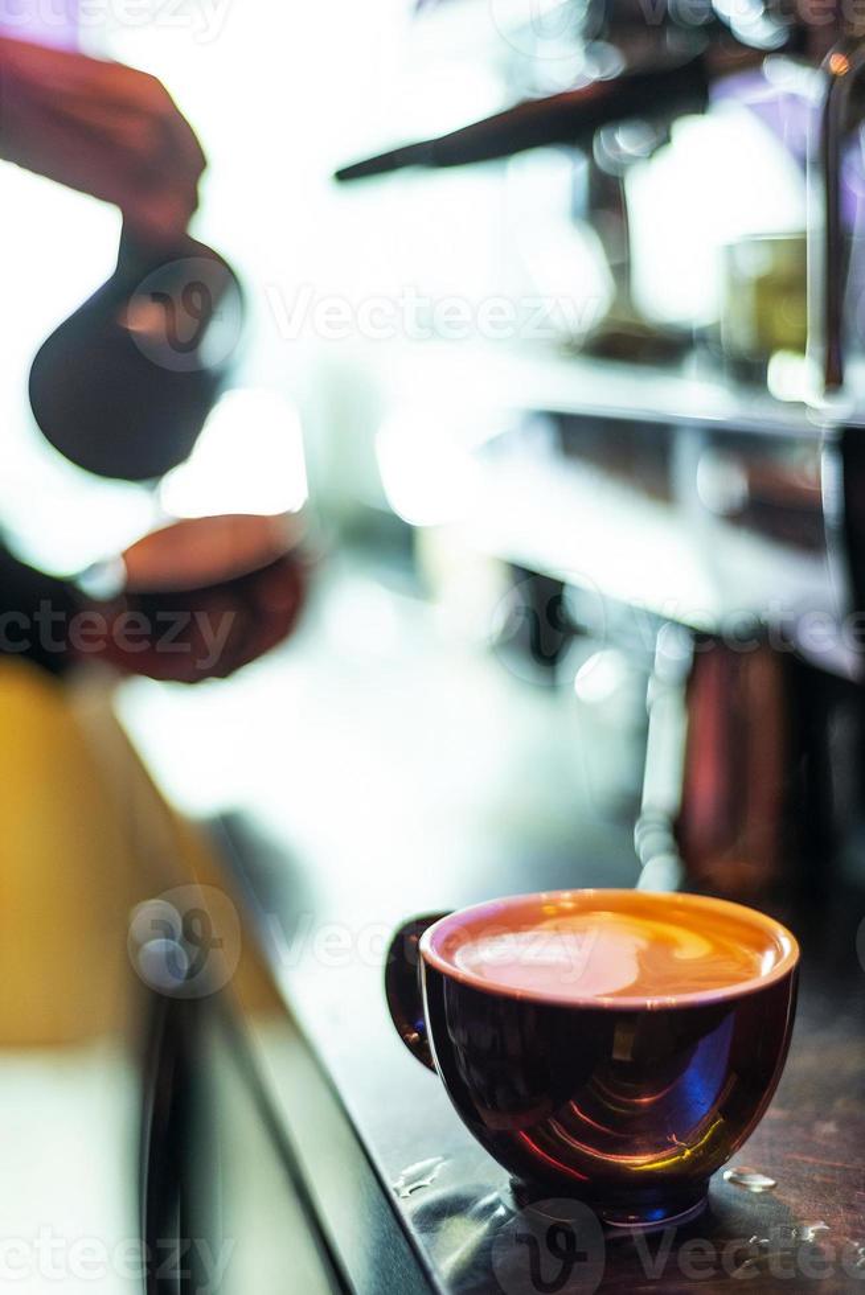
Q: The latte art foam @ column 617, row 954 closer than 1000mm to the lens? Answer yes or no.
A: yes
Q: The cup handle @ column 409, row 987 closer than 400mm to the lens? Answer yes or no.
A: no
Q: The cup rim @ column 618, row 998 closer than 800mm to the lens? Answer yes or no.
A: yes
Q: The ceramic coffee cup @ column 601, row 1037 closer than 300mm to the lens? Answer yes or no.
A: no
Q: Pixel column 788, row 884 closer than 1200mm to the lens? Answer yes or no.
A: yes
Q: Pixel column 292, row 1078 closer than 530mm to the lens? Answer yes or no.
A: no
